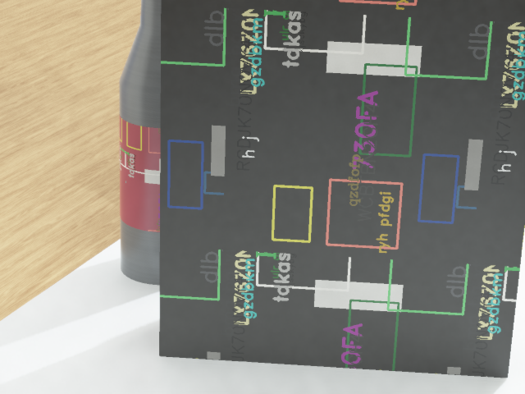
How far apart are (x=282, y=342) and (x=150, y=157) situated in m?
0.16

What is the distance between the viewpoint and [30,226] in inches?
111.00

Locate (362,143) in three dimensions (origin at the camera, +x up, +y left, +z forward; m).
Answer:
(0.031, -0.058, 0.806)

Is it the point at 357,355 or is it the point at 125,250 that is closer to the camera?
the point at 357,355

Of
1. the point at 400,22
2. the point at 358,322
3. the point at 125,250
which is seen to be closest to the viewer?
the point at 400,22

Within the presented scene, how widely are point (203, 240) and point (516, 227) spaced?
0.19 metres

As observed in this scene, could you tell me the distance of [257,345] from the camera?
0.86m

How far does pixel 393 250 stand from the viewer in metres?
0.83

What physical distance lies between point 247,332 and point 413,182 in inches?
5.56

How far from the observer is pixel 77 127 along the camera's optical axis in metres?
3.38

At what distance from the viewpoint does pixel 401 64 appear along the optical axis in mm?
787

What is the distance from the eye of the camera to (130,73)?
92.0 centimetres

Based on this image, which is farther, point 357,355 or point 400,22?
point 357,355

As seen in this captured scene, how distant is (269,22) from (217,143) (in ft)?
0.26

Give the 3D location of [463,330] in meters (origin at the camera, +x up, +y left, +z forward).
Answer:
(-0.081, -0.122, 0.846)

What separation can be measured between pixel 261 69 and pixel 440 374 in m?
0.22

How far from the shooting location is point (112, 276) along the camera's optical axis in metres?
0.97

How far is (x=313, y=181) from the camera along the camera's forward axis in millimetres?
817

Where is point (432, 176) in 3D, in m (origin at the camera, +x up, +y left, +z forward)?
(0.012, -0.099, 0.810)

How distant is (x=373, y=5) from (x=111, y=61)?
10.409ft

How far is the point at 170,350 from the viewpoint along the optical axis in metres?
0.87

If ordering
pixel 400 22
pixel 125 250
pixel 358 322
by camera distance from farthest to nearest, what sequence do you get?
pixel 125 250
pixel 358 322
pixel 400 22

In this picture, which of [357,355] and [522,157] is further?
[357,355]
